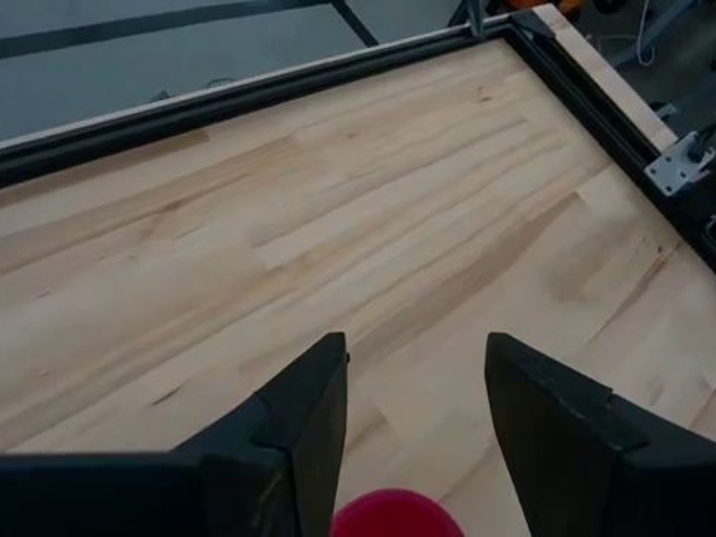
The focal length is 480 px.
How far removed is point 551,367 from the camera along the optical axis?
0.086 metres

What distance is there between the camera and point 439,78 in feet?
2.056

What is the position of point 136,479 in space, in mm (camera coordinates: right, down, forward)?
(-16, 15, 35)

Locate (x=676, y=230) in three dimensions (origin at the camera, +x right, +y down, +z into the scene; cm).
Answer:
(44.8, -5.4, 65.5)

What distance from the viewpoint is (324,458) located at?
78 mm

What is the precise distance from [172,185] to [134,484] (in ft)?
1.415

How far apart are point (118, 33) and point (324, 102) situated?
1.357 meters

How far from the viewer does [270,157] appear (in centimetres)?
48.0

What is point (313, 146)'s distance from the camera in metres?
0.504

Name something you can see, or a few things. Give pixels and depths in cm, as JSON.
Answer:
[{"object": "magenta bowl", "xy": [399, 512], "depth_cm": 33.1}]

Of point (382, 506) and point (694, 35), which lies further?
point (694, 35)

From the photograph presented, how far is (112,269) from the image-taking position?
1.257 feet

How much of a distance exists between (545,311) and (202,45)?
156.0 centimetres

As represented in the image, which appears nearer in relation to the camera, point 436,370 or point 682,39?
point 436,370

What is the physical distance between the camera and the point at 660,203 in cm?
66.0

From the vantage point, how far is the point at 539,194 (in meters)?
0.592

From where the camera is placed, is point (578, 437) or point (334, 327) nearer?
point (578, 437)

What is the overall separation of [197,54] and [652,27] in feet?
8.642
